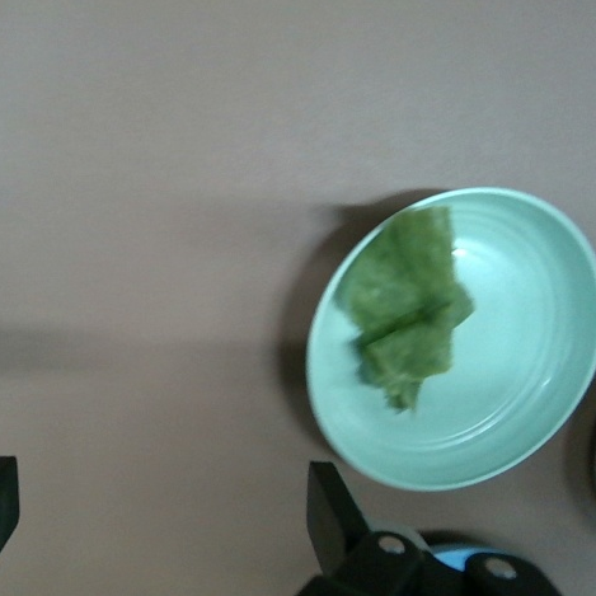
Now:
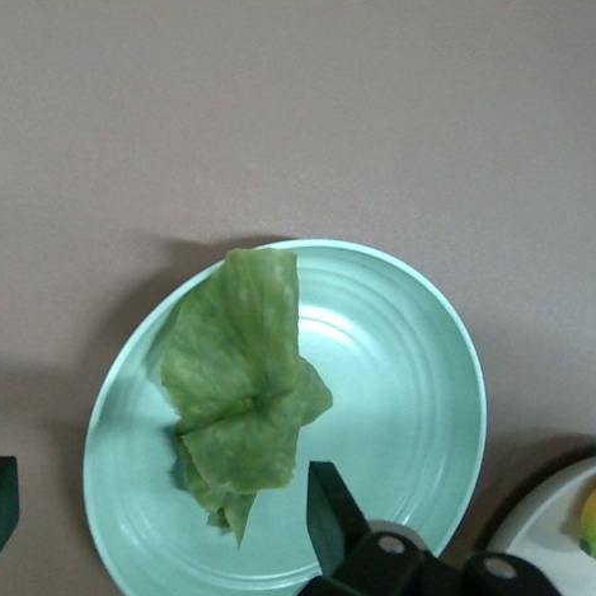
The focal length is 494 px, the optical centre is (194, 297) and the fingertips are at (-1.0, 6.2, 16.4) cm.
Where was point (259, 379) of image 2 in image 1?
[424, 298]
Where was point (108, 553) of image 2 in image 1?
[333, 432]
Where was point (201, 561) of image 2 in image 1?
[388, 433]
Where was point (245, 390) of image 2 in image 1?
[413, 307]
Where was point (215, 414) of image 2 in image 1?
[387, 327]
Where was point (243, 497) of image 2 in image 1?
[413, 384]
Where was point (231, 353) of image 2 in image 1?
[403, 282]
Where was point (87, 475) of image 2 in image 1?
[311, 380]
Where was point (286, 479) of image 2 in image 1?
[448, 367]
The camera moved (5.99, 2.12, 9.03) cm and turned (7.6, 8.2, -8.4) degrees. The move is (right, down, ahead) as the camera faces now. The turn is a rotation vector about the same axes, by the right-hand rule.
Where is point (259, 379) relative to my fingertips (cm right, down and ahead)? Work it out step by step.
Match in image 1: (424, 298)
Lens distortion: small
With the camera's turn undone = (424, 298) rotated by (-7.6, -8.2, 8.4) degrees = (338, 389)
Disparity in x = 338 - 259 = 79 px
Pixels from centre = 338 - 194 = 144 px
Depth = (focal length * move right - pixels from centre * move ahead) / disparity = (494 * 5.99 - 144 * 9.03) / 79 = (2959.06 - 1300.32) / 79 = 1658.74 / 79 = 21.0 cm
Right of the camera = (x - centre x) * depth / focal length = (259 - 194) * 21.0 / 494 = 2.8 cm
Down from the camera = (y - centre y) * depth / focal length = (379 - 297) * 21.0 / 494 = 3.5 cm
From the fingertips = (right, down, depth) - fingertips = (2.8, 3.5, 21.0) - (-1.0, 6.2, 16.4) = (3.8, -2.7, 4.6) cm
Would the fingertips close on that exact spot? no
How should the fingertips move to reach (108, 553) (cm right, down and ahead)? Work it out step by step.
Match in image 1: (333, 432)
Lens distortion: small
With the camera's turn undone = (333, 432) rotated by (-7.6, -8.2, 8.4) degrees = (238, 515)
Disparity in x = 238 - 108 = 130 px
Pixels from centre = 238 - 194 = 44 px
Depth = (focal length * move right - pixels from centre * move ahead) / disparity = (494 * 5.99 - 44 * 9.03) / 130 = (2959.06 - 397.32) / 130 = 2561.74 / 130 = 19.7 cm
Right of the camera = (x - centre x) * depth / focal length = (108 - 194) * 19.7 / 494 = -3.4 cm
Down from the camera = (y - centre y) * depth / focal length = (553 - 297) * 19.7 / 494 = 10.2 cm
From the fingertips = (right, down, depth) - fingertips = (-3.4, 10.2, 19.7) - (-1.0, 6.2, 16.4) = (-2.4, 4.0, 3.3) cm
Would the fingertips close on that exact spot? no
